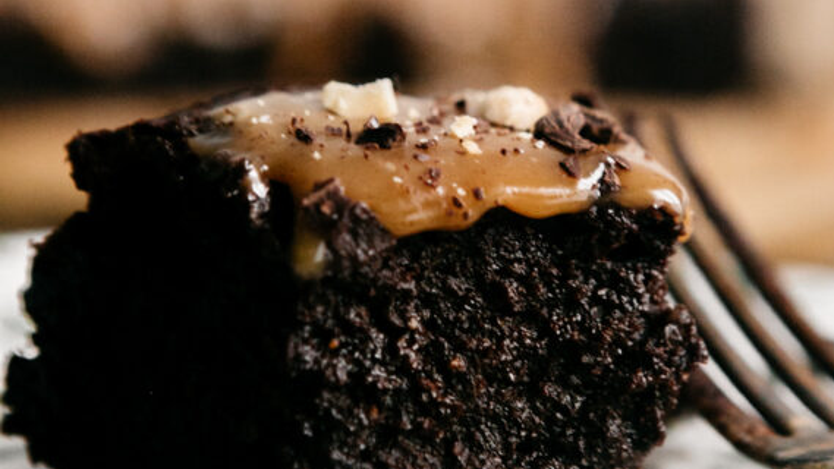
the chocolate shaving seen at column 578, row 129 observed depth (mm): 213
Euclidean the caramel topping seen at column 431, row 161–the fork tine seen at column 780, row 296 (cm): 6.0
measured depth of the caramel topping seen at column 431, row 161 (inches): 7.9
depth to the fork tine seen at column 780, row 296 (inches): 9.7
